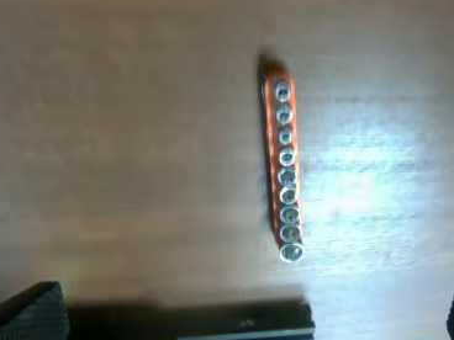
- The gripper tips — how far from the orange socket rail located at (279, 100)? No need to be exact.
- 133 mm
